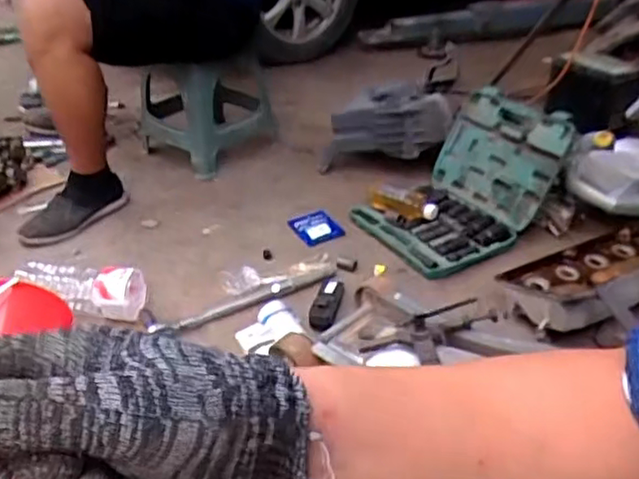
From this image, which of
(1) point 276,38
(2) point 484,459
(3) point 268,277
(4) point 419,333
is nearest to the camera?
(2) point 484,459

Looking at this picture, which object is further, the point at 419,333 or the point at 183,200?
the point at 183,200

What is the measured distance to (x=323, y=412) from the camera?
258mm

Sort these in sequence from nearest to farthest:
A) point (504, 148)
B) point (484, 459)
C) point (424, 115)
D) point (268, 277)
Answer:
1. point (484, 459)
2. point (268, 277)
3. point (504, 148)
4. point (424, 115)

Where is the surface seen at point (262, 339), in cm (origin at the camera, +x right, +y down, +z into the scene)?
(-10.2, 17.8, 112.5)

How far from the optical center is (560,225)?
1389 mm

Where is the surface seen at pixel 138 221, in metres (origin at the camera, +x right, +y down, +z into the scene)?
(-0.433, -0.044, 1.516)

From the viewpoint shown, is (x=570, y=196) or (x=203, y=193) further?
(x=203, y=193)

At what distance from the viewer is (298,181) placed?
1639 mm

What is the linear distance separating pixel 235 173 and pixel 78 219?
418 mm

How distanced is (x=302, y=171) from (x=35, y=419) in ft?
4.856

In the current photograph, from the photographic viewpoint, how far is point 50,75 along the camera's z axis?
133.2cm

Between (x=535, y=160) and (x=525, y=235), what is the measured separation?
0.174m

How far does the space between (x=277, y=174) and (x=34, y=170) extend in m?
0.694

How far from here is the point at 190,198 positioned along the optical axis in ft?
5.277

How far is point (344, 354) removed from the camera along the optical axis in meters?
1.019

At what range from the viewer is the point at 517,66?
85.32 inches

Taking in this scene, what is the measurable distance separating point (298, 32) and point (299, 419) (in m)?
2.528

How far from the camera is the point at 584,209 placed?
1380 millimetres

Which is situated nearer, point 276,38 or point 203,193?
point 203,193

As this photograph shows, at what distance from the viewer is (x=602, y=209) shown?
4.490ft

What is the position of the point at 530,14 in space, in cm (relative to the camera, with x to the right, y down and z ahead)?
(88.1, -94.2, 264.8)

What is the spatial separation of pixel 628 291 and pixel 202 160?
1102 mm
